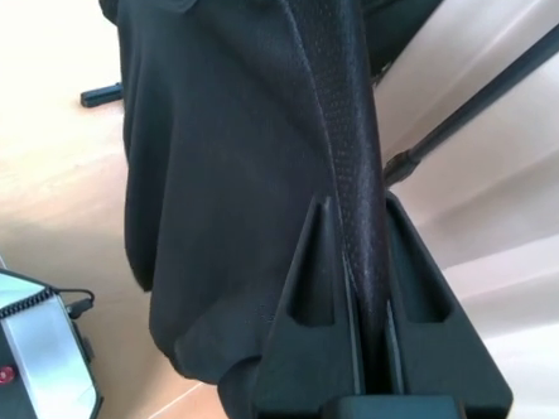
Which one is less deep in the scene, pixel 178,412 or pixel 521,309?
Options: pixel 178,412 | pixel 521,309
pixel 521,309
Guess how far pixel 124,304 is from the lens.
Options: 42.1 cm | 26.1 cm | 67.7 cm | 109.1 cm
109.1 cm
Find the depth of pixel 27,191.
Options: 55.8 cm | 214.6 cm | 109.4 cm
109.4 cm
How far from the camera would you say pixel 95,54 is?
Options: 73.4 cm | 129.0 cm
129.0 cm
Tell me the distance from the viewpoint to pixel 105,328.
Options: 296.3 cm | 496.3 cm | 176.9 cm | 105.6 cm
105.6 cm
